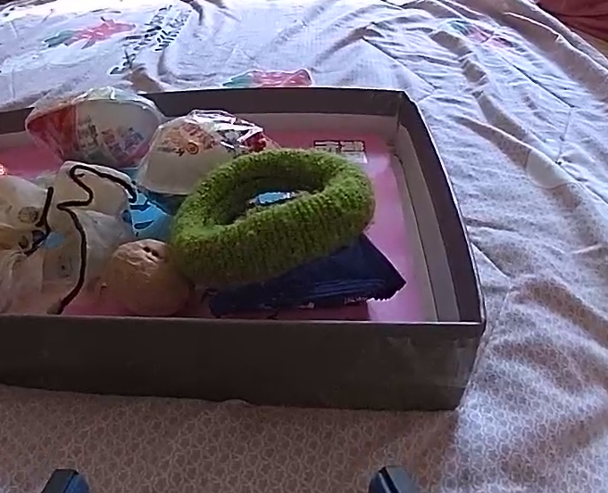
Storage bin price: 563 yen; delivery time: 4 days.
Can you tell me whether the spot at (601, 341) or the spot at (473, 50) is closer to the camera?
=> the spot at (601, 341)
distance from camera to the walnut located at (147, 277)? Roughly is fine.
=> 191 millimeters
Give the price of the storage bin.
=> 563 yen.
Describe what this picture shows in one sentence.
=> A shallow dark box with a pink inside sits on a patterned bedsheet, holding a green knitted ring, a walnut, a dark blue packet, plastic-wrapped items and a pale item with a black cord.
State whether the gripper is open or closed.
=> Open.
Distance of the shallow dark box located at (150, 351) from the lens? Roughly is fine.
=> 168 millimeters
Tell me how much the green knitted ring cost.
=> I can't tell its price from a photo.
